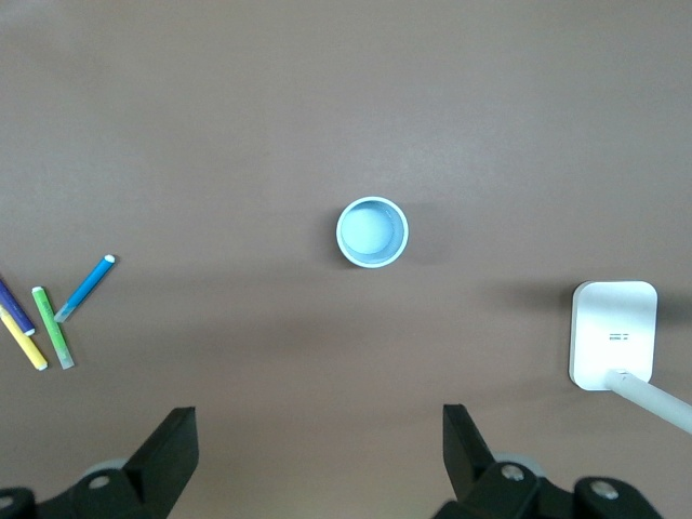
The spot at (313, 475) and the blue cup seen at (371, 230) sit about 407 millimeters from each other.
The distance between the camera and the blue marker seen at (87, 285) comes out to 625 millimeters.
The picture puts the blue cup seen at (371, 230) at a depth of 617 millimeters.
